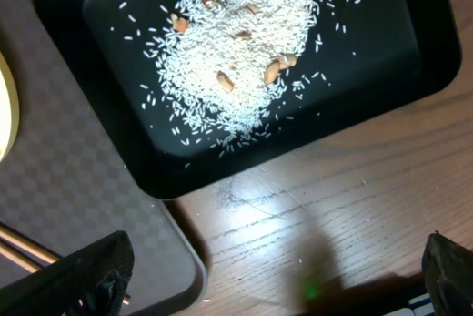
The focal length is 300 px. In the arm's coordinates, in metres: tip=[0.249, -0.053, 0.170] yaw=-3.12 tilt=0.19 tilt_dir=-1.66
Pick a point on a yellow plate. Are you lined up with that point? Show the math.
Yellow plate: pixel (2, 107)
Going straight down, the gripper lands at: (270, 144)
Gap right in the image ≈ -0.237 m
Gap up in the image ≈ 0.030 m
Image right, in the arm's axes = (cos(yaw), sin(yaw)) = (cos(-3.12), sin(-3.12)) = (-1.000, -0.022)
Image up, in the arm's axes = (-sin(yaw), cos(yaw)) = (0.022, -1.000)
Move = gap right × image right + gap up × image up = -0.237 × (-1.000, -0.022) + 0.030 × (0.022, -1.000) = (0.238, -0.025) m
New position = tip + move = (0.249, -0.053) + (0.238, -0.025) = (0.487, -0.078) m
Distance to move = √(0.238² + (-0.025)²) = 0.239 m
Lined up (within 0.02 m)? 0.239 ≥ 0.02, so no
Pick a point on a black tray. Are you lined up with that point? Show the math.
Black tray: pixel (400, 37)
Going straight down, the gripper lands at: (270, 144)
Gap right in the image ≈ 0.110 m
Gap up in the image ≈ 0.092 m
Image right, in the arm's axes = (cos(yaw), sin(yaw)) = (cos(-3.12), sin(-3.12)) = (-1.000, -0.022)
Image up, in the arm's axes = (-sin(yaw), cos(yaw)) = (0.022, -1.000)
Move = gap right × image right + gap up × image up = 0.110 × (-1.000, -0.022) + 0.092 × (0.022, -1.000) = (-0.108, -0.094) m
New position = tip + move = (0.249, -0.053) + (-0.108, -0.094) = (0.141, -0.147) m
Distance to move = √((-0.108)² + (-0.094)²) = 0.143 m
Lined up (within 0.02 m)? 0.143 ≥ 0.02, so no
